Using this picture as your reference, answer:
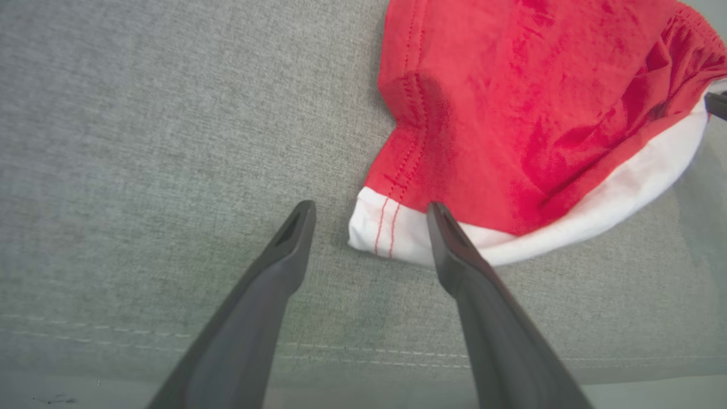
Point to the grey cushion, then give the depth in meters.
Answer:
(141, 141), 0.093 meters

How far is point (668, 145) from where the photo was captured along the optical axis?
0.453 feet

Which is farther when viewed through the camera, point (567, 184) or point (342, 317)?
point (567, 184)

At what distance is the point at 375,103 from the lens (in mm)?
124

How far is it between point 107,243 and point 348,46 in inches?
4.71

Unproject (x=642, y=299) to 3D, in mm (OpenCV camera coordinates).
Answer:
(187, 69, 175)

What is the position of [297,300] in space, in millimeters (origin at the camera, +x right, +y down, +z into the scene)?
(-25, 40, 107)

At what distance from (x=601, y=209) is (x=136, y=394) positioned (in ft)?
0.64

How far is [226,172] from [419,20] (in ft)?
0.32

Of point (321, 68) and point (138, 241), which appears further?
point (321, 68)

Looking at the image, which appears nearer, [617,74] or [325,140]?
[325,140]

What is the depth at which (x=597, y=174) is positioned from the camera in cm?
13.9

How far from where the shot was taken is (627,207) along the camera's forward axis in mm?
121

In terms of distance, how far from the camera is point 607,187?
5.13 inches

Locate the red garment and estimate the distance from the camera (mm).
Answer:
[511, 114], 146 mm

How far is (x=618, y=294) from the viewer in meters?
0.17

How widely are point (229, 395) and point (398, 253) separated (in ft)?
0.23

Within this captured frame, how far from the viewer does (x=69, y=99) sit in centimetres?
8.7

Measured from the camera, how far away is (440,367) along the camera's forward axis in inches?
4.97
